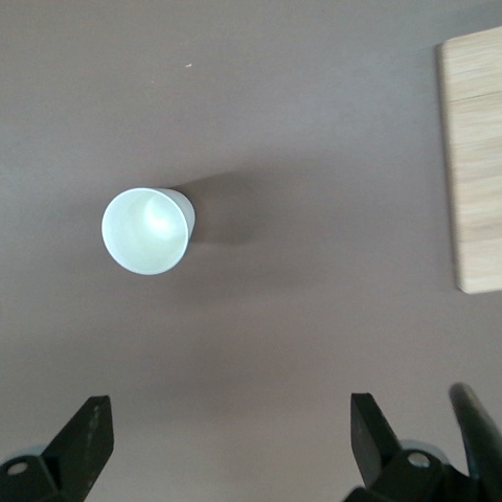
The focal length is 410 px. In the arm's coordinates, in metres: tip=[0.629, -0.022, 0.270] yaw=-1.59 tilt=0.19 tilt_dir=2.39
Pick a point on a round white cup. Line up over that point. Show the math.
Round white cup: pixel (146, 222)
Where the gripper would land: (277, 243)
Gap right in the image ≈ -0.134 m
Gap up in the image ≈ 0.023 m
Image right, in the arm's axes = (cos(yaw), sin(yaw)) = (cos(-1.59), sin(-1.59)) = (-0.019, -1.000)
Image up, in the arm's axes = (-sin(yaw), cos(yaw)) = (1.000, -0.019)
Move = gap right × image right + gap up × image up = -0.134 × (-0.019, -1.000) + 0.023 × (1.000, -0.019) = (0.026, 0.134) m
New position = tip + move = (0.629, -0.022) + (0.026, 0.134) = (0.655, 0.112) m
Length of the move = √(0.026² + 0.134²) = 0.136 m
Lined up already (within 0.02 m)? 0.136 ≥ 0.02, so no
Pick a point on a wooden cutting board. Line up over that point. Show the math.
Wooden cutting board: pixel (491, 68)
Where the gripper would land: (277, 243)
Gap right in the image ≈ 0.185 m
Gap up in the image ≈ 0.164 m
Image right, in the arm's axes = (cos(yaw), sin(yaw)) = (cos(-1.59), sin(-1.59)) = (-0.019, -1.000)
Image up, in the arm's axes = (-sin(yaw), cos(yaw)) = (1.000, -0.019)
Move = gap right × image right + gap up × image up = 0.185 × (-0.019, -1.000) + 0.164 × (1.000, -0.019) = (0.160, -0.188) m
New position = tip + move = (0.629, -0.022) + (0.160, -0.188) = (0.789, -0.210) m
Length of the move = √(0.160² + (-0.188)²) = 0.247 m
Lined up already (within 0.02 m)? 0.247 ≥ 0.02, so no
